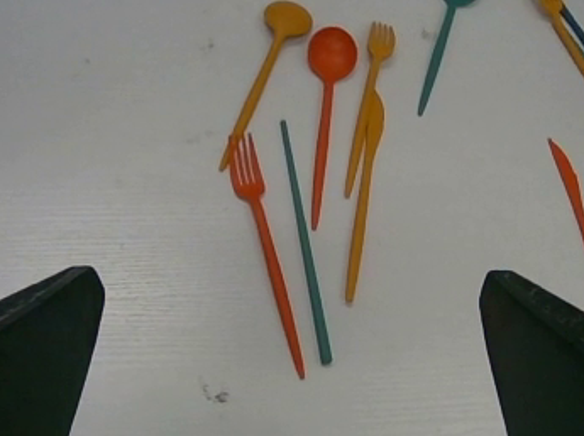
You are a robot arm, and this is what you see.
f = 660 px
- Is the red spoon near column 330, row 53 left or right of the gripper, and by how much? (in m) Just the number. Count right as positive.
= 0.017
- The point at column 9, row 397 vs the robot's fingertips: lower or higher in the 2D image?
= Lower.
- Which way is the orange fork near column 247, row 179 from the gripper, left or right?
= left
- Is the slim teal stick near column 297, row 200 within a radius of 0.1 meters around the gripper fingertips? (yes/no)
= No.
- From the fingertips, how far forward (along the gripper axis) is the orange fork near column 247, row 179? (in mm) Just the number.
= 235
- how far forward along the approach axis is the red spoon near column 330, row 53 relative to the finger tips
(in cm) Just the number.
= 34.8
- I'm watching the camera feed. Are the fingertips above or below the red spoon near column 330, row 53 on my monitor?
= Below.
